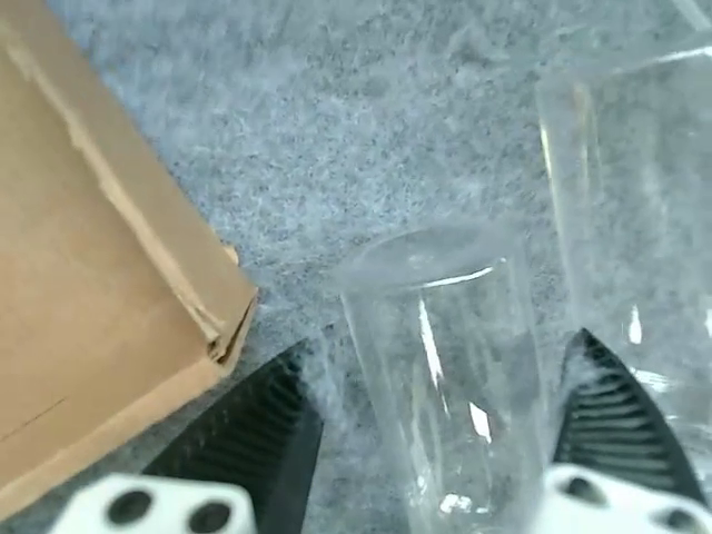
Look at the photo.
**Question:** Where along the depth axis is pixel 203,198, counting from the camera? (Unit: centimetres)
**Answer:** 13

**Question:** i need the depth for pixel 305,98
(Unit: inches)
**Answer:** 5

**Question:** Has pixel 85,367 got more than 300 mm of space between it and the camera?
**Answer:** No.

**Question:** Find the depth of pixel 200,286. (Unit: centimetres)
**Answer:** 9

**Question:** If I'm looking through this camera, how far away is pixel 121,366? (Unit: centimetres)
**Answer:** 14

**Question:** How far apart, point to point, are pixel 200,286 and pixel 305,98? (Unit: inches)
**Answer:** 2

